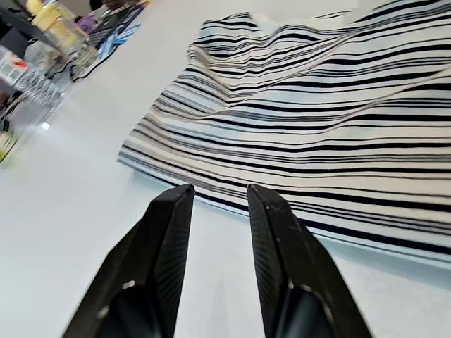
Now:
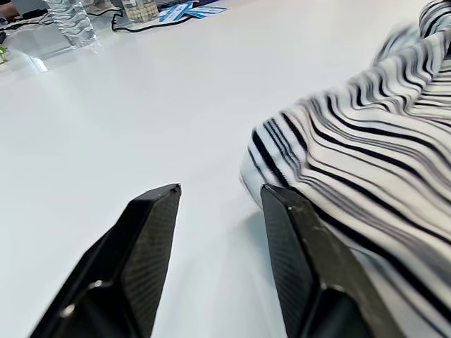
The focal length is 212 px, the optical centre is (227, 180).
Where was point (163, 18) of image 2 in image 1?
[101, 55]
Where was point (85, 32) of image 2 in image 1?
[55, 95]
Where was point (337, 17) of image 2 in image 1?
out of view
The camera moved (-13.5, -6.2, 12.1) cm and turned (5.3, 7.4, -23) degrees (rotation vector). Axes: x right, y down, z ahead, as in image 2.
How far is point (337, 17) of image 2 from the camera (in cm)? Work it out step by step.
Same point in image 1: out of view, so can't triangulate
Estimated depth ~ 36.1 cm
